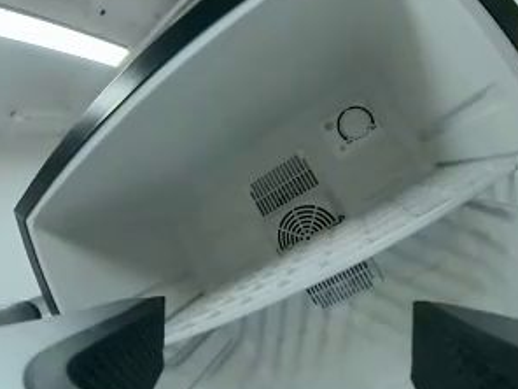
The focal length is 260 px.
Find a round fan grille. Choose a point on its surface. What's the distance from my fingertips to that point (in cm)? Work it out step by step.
Where the fingertips would meet: at (273, 304), depth ≈ 10.7 cm
Round fan grille: at (303, 223), depth ≈ 32.7 cm
Forward = object depth − fingertip depth = 32.7 − 10.7 = 22.0 cm
Right of the fingertips ≈ 2.5 cm
Down from the fingertips ≈ 0.2 cm
Total distance = √(forward² + right² + down²) = √(22.0² + 2.5² + 0.2²) = 22.1 cm
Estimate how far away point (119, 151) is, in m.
0.184
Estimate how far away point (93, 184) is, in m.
0.199
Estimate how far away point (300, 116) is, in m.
0.331
